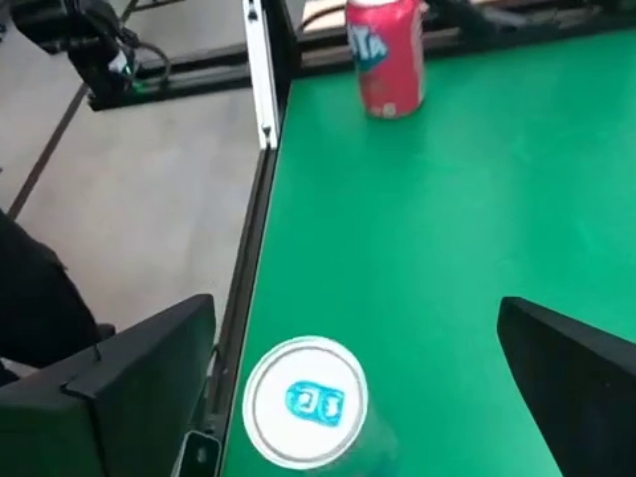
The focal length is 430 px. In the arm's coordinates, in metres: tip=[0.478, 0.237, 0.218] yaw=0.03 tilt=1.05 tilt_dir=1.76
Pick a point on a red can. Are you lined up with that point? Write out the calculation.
Red can: at (383, 20)
Spot straight below the gripper: (424, 465)
Error right in the picture: about 0.022 m (measured parallel to the ground, though from here the point appears left of the landing spot)
Error up in the picture: about 0.304 m
Picture right, in the arm's axes = (cos(yaw), sin(yaw)) = (cos(0.03), sin(0.03)) = (1.000, 0.030)
Picture up, in the arm's axes = (-sin(yaw), cos(yaw)) = (-0.030, 1.000)
Move = error right * picture right + error up * picture up = 0.022 * (1.000, 0.030) + 0.304 * (-0.030, 1.000) = (0.013, 0.305) m
New position = tip + move = (0.478, 0.237) + (0.013, 0.305) = (0.491, 0.542) m
Distance to move = sqrt(0.013^2 + 0.305^2) = 0.305 m
Lined up (within 0.02 m)? 0.305 >= 0.02, so no
